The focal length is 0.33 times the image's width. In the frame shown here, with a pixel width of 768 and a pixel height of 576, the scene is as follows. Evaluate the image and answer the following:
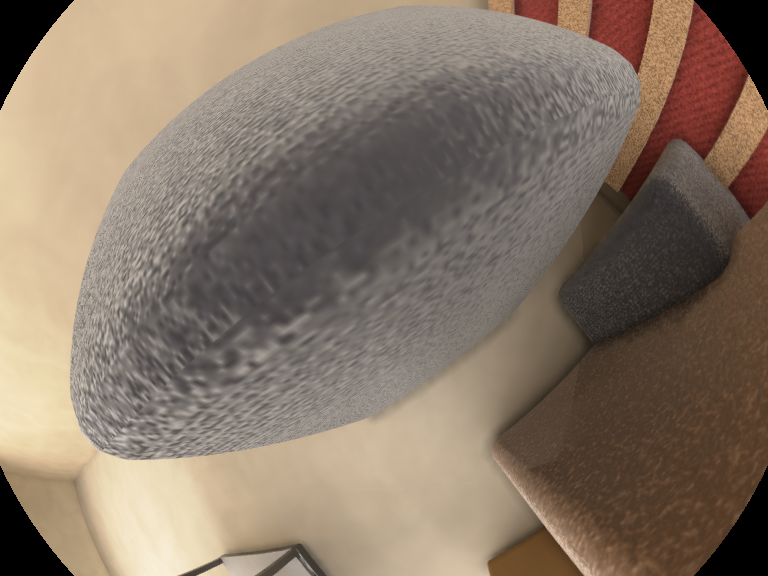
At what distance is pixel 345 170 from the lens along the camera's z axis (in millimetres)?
81

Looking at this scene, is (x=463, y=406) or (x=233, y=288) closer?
(x=233, y=288)

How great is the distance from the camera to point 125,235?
105 mm

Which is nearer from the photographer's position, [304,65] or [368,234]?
[368,234]

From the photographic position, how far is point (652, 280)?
35.5 cm

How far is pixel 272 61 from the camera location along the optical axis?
0.190 meters

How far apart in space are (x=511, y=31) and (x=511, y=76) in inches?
4.72

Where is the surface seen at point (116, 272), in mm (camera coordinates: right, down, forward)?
(-157, -9, 90)

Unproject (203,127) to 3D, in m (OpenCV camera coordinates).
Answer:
(-0.141, -0.126, 0.136)

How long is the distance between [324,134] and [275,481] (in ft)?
3.826

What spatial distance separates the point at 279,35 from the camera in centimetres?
39.3

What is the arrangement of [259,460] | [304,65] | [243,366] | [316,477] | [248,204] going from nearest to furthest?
[248,204] → [243,366] → [304,65] → [316,477] → [259,460]

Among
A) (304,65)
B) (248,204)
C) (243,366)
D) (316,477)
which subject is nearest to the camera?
(248,204)

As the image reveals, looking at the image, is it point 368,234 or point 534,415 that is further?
point 534,415

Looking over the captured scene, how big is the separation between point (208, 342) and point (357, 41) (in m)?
0.242

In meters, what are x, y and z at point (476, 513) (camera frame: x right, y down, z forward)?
(0.317, 0.773, 0.590)

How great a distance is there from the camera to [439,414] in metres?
0.770

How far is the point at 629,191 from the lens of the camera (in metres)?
0.557

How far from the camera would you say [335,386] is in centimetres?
20.5

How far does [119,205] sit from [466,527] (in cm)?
115.2

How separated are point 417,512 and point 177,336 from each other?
96.1 centimetres

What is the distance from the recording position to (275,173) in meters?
0.080

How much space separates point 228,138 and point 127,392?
0.147 metres
